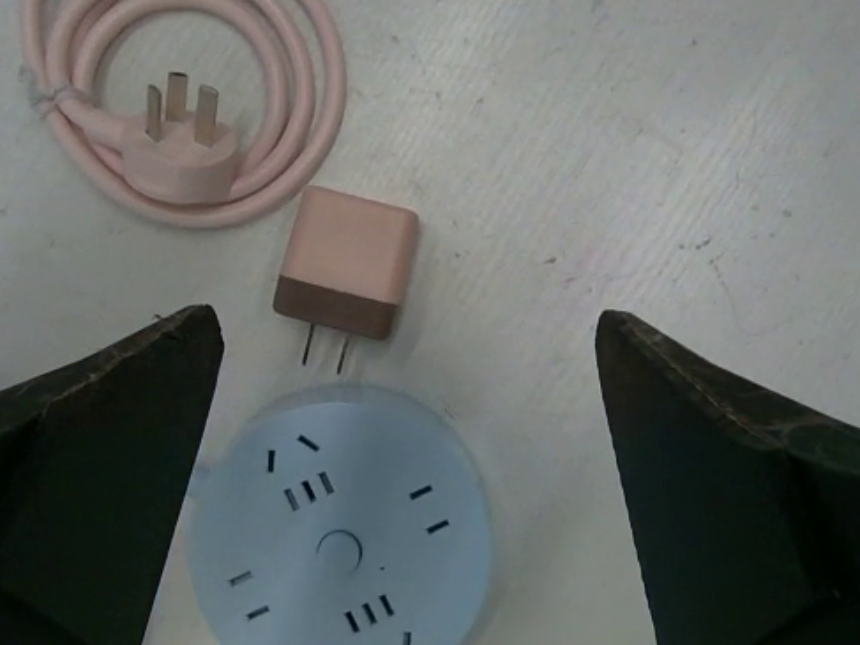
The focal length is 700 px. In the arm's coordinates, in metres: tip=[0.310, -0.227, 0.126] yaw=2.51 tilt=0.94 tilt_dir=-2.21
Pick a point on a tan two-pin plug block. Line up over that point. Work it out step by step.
Tan two-pin plug block: pixel (350, 264)
Where the gripper would land: (415, 308)
Offset right in the image ≈ -0.020 m
Offset up in the image ≈ 0.016 m
Image right, in the arm's axes = (cos(yaw), sin(yaw)) = (cos(2.51), sin(2.51)) = (-0.807, 0.590)
Image up, in the arm's axes = (-sin(yaw), cos(yaw)) = (-0.590, -0.807)
Move = offset right × image right + offset up × image up = -0.020 × (-0.807, 0.590) + 0.016 × (-0.590, -0.807) = (0.007, -0.025) m
New position = tip + move = (0.310, -0.227) + (0.007, -0.025) = (0.317, -0.252) m
Distance to move = √(0.007² + (-0.025)²) = 0.026 m
Lined up before moving (within 0.02 m)? 0.026 ≥ 0.02, so no
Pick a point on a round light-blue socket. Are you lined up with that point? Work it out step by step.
Round light-blue socket: pixel (341, 532)
Where the gripper would land: (415, 308)
Offset right in the image ≈ -0.023 m
Offset up in the image ≈ -0.073 m
Image right, in the arm's axes = (cos(yaw), sin(yaw)) = (cos(2.51), sin(2.51)) = (-0.807, 0.590)
Image up, in the arm's axes = (-sin(yaw), cos(yaw)) = (-0.590, -0.807)
Move = offset right × image right + offset up × image up = -0.023 × (-0.807, 0.590) + (-0.073) × (-0.590, -0.807) = (0.062, 0.045) m
New position = tip + move = (0.310, -0.227) + (0.062, 0.045) = (0.372, -0.182) m
Distance to move = √(0.062² + 0.045²) = 0.077 m
Lined up (within 0.02 m)? 0.077 ≥ 0.02, so no
